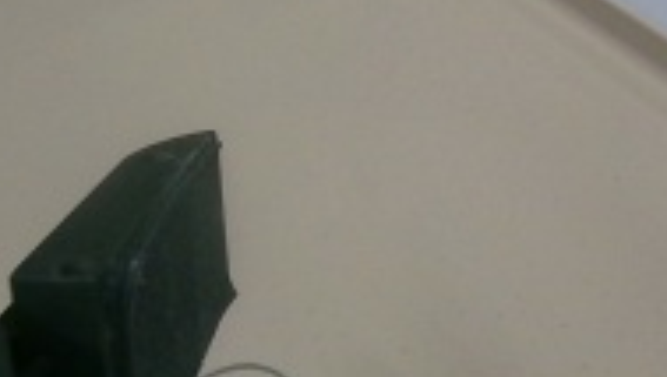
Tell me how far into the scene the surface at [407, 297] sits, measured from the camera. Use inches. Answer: 7.8
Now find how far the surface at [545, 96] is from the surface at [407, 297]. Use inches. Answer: 3.5
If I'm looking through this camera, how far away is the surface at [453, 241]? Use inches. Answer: 8.2
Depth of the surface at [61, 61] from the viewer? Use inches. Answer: 11.1
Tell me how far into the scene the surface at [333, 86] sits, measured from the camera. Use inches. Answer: 10.2
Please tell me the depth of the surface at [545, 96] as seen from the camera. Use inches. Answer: 9.6
